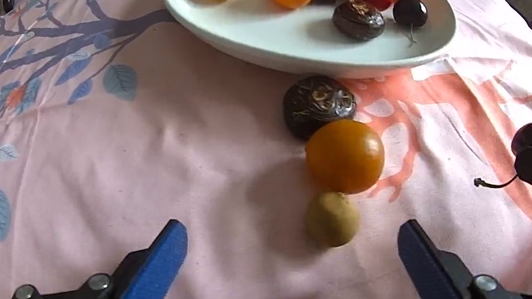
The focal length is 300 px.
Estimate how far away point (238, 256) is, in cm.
12.5
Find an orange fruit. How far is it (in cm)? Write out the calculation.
Pixel: (343, 154)
Edges: (306, 156), (384, 156)
Span in the image = 384 − 306 = 78 px
Physical span ≈ 3.7 cm
Depth = focal length × physical span / span in the image = 300 × 3.7 / 78 = 14.2 cm
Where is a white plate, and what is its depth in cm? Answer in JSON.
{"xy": [247, 25], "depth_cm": 21.4}
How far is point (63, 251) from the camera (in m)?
0.11
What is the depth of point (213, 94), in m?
0.18
